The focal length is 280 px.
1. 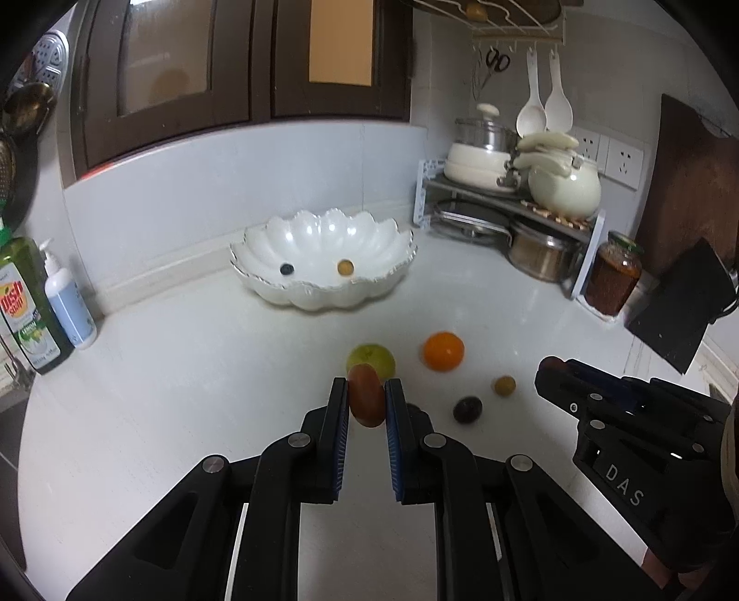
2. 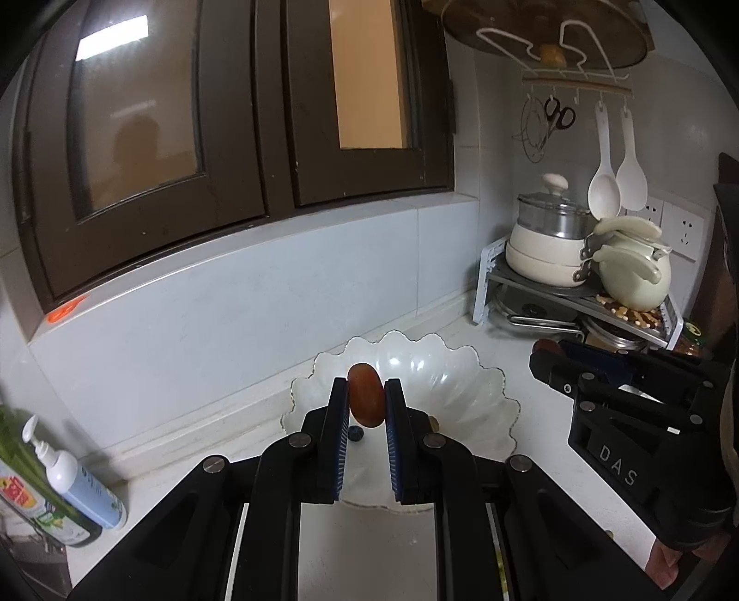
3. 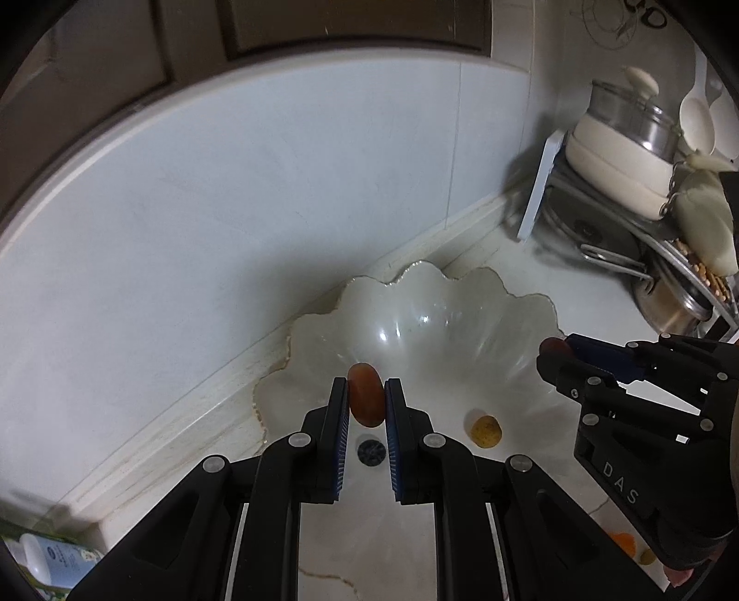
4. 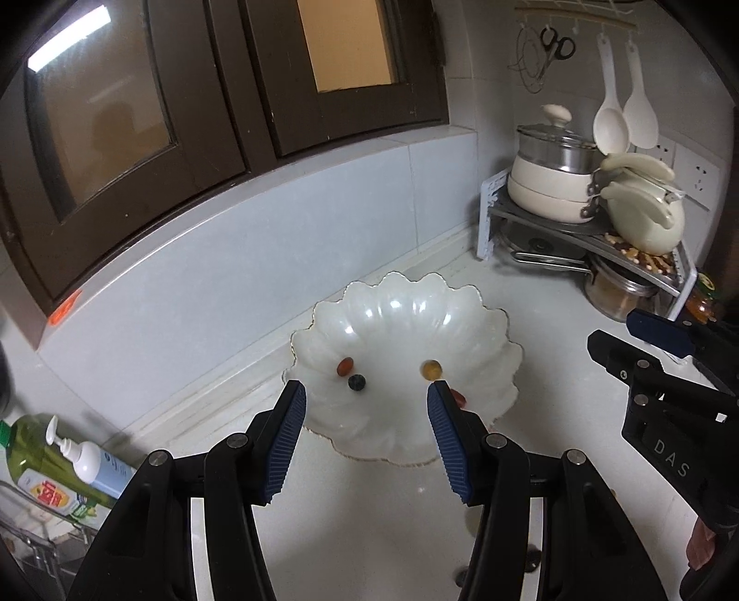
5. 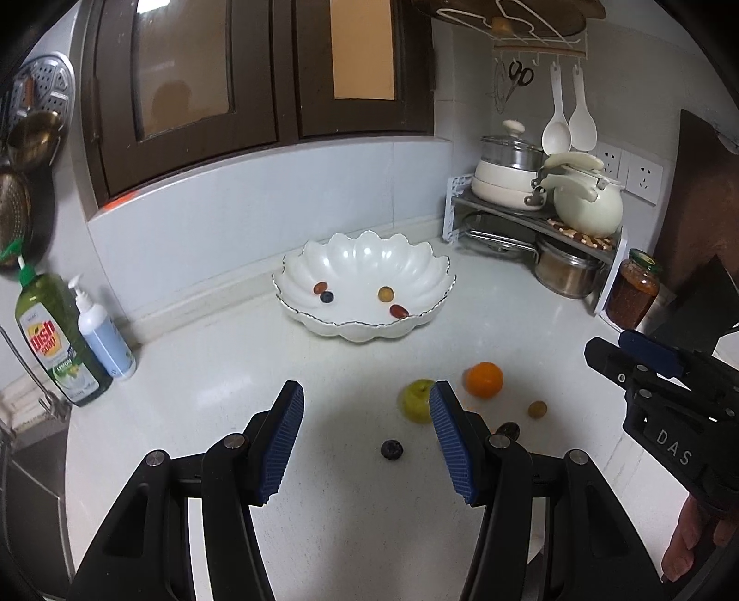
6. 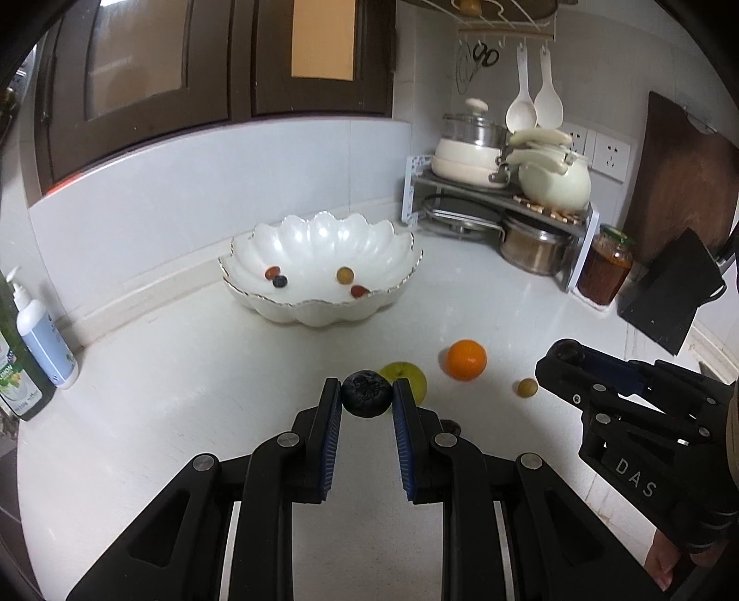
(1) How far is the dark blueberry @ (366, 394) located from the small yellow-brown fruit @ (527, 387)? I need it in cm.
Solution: 23.2
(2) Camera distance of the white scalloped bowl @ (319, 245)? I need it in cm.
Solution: 49.2
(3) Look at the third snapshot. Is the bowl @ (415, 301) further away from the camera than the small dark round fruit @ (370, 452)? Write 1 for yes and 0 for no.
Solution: 1
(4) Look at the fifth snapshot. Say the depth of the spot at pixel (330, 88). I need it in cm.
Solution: 43.1
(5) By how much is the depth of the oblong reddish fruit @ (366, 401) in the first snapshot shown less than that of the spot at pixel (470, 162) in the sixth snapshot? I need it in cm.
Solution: 35.6
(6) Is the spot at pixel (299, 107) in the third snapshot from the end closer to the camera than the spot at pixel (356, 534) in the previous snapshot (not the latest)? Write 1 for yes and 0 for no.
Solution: 0
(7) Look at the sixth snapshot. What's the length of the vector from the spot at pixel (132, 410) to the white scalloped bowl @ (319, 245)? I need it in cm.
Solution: 39.6
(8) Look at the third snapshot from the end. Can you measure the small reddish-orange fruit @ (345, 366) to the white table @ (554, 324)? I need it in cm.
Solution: 34.0
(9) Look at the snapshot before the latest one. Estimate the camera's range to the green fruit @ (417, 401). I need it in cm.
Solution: 27.8
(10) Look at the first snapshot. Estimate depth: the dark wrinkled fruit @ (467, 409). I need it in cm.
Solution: 23.9
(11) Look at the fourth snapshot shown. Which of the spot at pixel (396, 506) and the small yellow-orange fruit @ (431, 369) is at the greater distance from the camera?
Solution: small yellow-orange fruit @ (431, 369)
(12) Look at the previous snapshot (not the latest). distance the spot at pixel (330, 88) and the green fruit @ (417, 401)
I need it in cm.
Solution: 57.1
